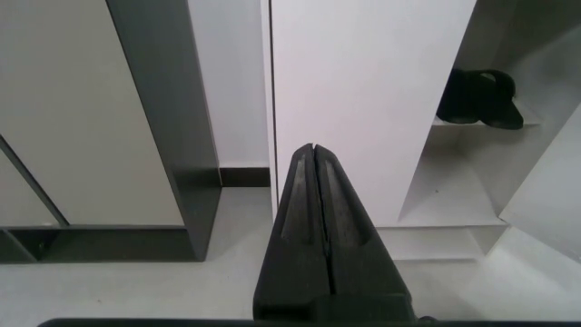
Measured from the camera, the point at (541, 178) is 541 mm away.
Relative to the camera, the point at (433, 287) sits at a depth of 687 mm.
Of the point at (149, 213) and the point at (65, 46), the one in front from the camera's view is the point at (65, 46).
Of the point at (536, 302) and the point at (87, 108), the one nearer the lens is the point at (87, 108).
